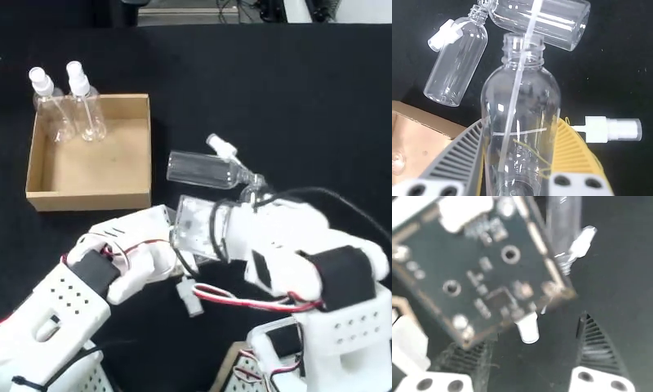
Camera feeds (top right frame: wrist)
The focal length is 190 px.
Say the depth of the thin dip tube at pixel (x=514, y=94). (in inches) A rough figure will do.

5 in.

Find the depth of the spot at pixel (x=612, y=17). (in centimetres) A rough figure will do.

19 cm.

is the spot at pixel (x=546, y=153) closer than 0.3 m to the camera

Yes.

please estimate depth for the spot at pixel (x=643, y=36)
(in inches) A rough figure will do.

7 in.

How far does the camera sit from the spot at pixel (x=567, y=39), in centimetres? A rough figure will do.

17 cm.

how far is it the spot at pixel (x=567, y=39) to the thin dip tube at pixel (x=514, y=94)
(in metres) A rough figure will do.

0.09 m.

